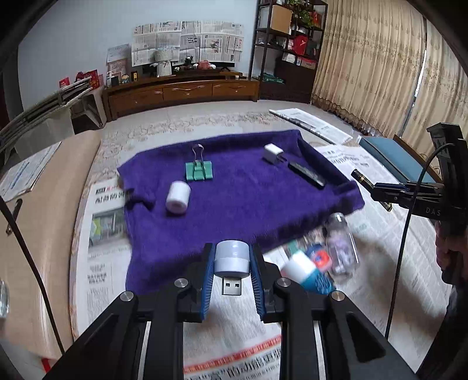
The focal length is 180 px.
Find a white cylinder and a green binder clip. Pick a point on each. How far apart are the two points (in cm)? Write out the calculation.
White cylinder: pixel (179, 190), depth: about 22.4 cm
Green binder clip: pixel (197, 170), depth: about 27.6 cm
Offset in the image plane: about 3.7 cm
Depth offset = 27.6 - 22.4 = 5.2 cm
Distance = sqrt(offset in the image plane^2 + depth offset^2) = sqrt(3.7^2 + 5.2^2) = 6.4 cm
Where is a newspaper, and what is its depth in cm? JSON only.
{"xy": [330, 134], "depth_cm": 49.8}
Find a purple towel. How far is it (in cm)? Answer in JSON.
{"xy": [252, 199], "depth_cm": 25.9}
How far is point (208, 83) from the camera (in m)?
1.685
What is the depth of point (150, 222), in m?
0.191
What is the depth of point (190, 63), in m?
1.524
